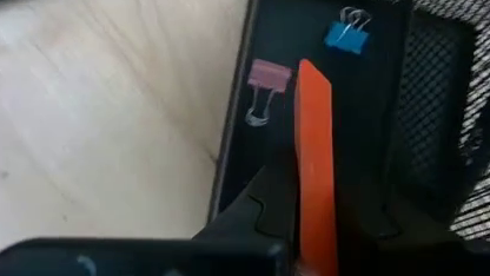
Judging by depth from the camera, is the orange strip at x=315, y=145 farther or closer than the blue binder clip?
Closer

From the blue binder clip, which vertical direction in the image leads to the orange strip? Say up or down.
Down

